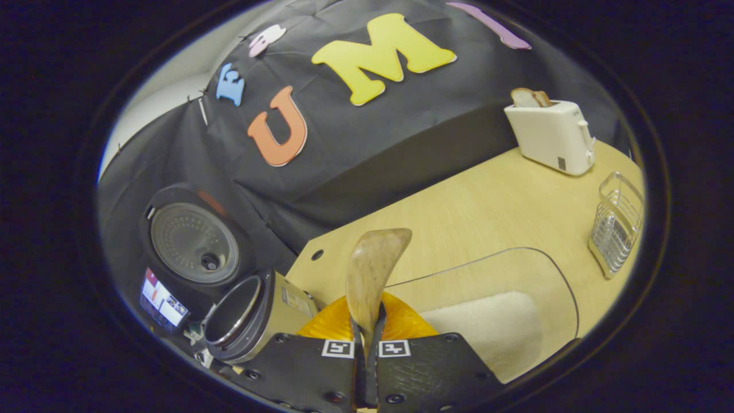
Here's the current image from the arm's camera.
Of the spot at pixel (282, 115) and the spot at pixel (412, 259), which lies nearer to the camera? The spot at pixel (412, 259)
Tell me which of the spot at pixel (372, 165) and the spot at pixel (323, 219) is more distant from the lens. The spot at pixel (323, 219)
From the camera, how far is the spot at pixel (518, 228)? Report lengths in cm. 25.0 cm
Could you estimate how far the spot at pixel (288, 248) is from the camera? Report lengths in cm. 103.0 cm
